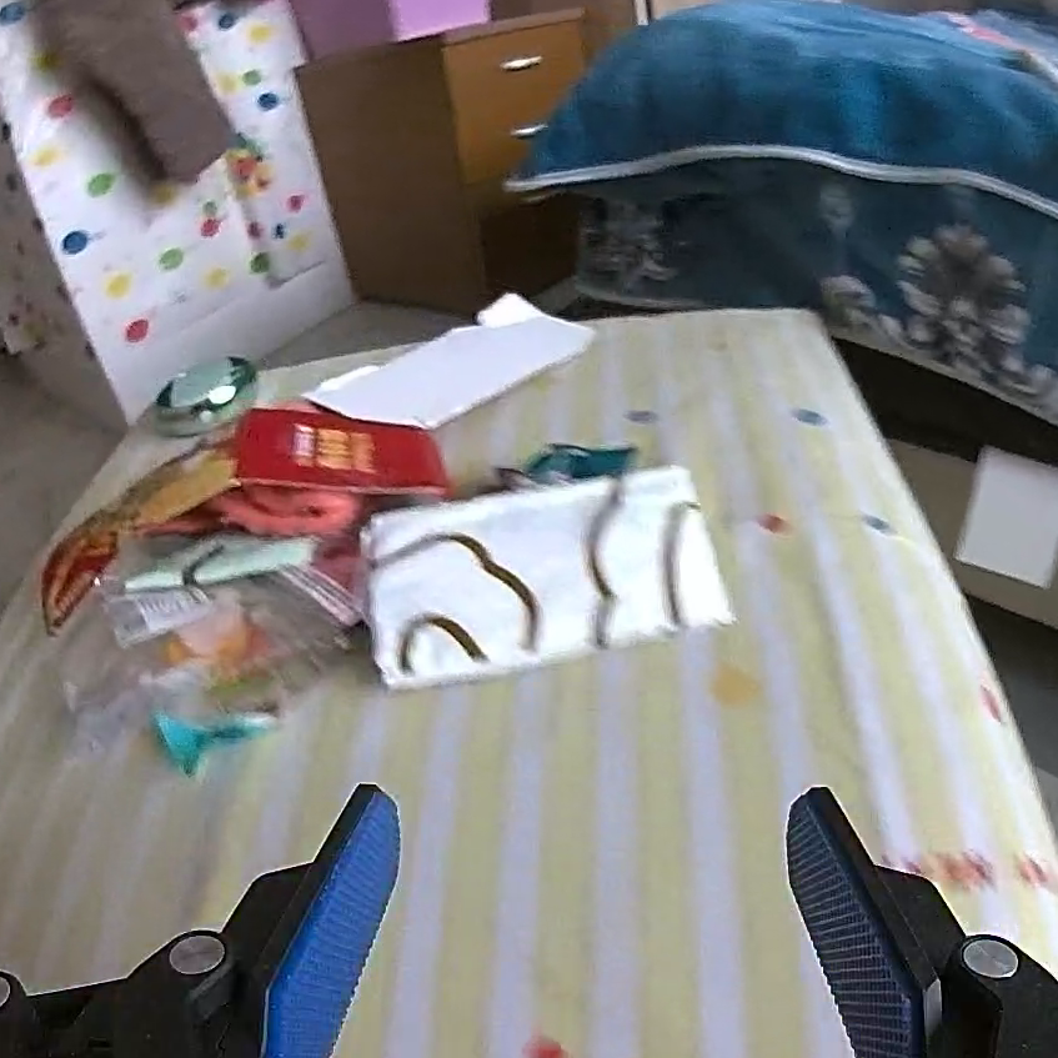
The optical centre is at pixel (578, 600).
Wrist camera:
Q1. With axes x right, y down, z forward, give the vector in inches that goes from the camera to the white-and-gold packet.
A1. (-0.6, -0.5, 10.0)

